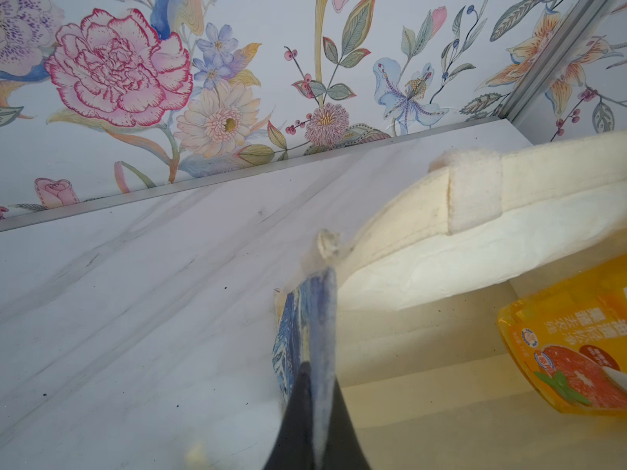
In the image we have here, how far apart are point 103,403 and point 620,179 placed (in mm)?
467

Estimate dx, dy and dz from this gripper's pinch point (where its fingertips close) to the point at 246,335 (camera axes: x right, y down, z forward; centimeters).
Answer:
(-8.5, 6.9, 23.9)

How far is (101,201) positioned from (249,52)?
31.6cm

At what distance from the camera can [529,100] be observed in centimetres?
57.8

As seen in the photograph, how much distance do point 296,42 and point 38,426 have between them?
50.8 centimetres

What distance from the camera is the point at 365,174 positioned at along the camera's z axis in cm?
47.5

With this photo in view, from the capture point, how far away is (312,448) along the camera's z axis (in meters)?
0.06

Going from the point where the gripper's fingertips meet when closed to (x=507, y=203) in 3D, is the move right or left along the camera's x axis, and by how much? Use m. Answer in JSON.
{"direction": "right", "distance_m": 0.094}

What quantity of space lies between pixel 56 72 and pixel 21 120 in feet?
0.26

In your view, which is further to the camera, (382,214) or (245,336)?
(245,336)

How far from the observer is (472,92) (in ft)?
1.81

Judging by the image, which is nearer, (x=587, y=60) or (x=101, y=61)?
(x=101, y=61)

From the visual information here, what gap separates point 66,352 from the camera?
312 mm

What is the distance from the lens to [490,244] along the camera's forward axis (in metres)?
0.14

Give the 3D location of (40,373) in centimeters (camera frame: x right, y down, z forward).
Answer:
(-30.3, 14.3, 30.1)

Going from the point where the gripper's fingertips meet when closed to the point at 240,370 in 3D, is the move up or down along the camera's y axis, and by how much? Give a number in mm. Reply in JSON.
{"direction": "down", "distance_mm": 101}

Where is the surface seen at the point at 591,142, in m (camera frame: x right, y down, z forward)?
(0.140, -0.044, 0.129)

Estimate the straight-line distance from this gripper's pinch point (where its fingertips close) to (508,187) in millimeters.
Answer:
119

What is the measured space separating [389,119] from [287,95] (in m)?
0.23

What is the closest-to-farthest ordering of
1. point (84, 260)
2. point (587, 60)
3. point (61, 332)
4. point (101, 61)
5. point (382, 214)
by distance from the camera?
point (382, 214), point (101, 61), point (61, 332), point (84, 260), point (587, 60)

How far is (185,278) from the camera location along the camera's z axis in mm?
363

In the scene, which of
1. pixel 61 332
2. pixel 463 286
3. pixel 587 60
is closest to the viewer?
pixel 463 286

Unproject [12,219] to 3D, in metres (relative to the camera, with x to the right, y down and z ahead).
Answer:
(-0.448, -0.021, 0.399)

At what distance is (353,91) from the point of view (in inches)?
17.69

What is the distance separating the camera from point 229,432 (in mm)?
288

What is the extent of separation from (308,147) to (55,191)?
0.40 meters

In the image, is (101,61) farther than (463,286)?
Yes
